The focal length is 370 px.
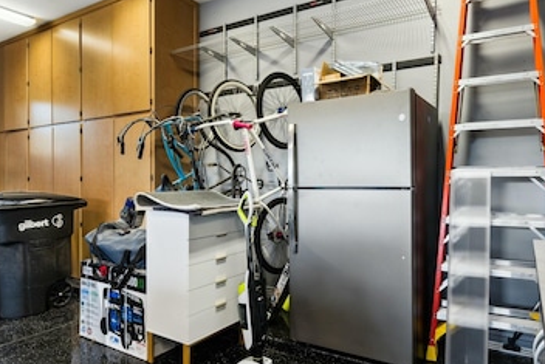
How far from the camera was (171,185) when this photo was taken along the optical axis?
3381 mm

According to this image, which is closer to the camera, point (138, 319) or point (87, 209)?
point (138, 319)

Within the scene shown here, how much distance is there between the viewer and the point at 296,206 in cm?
243

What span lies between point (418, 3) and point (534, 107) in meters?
1.08

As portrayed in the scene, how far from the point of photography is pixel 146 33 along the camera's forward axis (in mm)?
3536

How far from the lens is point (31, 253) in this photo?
3.09 meters

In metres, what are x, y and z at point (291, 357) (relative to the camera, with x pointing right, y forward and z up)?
(0.13, 2.39, -1.12)

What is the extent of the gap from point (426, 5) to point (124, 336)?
304 centimetres

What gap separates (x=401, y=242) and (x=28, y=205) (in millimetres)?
2854

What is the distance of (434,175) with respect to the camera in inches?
99.6

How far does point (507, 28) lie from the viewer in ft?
7.30

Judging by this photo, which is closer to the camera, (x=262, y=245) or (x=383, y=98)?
(x=383, y=98)

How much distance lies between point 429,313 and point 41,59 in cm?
495

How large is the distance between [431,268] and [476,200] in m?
0.58

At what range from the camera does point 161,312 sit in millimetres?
2258

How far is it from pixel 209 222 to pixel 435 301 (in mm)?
1440

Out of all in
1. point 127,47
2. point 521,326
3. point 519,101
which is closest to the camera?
point 521,326

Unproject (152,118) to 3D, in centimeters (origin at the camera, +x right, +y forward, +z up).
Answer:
(-109, 342, 58)

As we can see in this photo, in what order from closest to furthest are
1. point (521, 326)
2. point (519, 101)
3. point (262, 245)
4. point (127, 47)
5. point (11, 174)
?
point (521, 326)
point (519, 101)
point (262, 245)
point (127, 47)
point (11, 174)

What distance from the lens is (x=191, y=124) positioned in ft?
9.81

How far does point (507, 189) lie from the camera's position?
2391 mm

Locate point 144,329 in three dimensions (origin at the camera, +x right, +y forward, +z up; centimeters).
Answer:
(-80, 235, -92)
